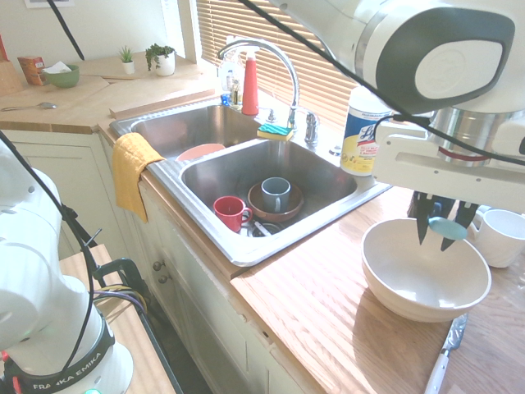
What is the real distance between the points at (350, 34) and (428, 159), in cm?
17.4
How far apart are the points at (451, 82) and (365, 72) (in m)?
0.07
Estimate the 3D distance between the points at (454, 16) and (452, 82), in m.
0.05
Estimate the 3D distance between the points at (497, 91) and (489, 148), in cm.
5.7
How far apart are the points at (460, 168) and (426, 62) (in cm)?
17.4
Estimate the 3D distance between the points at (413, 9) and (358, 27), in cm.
6.5
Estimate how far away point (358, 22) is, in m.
0.31
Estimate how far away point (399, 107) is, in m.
0.29
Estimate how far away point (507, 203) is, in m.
0.36
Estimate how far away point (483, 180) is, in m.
0.36
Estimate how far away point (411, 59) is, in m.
0.25
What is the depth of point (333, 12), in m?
0.34
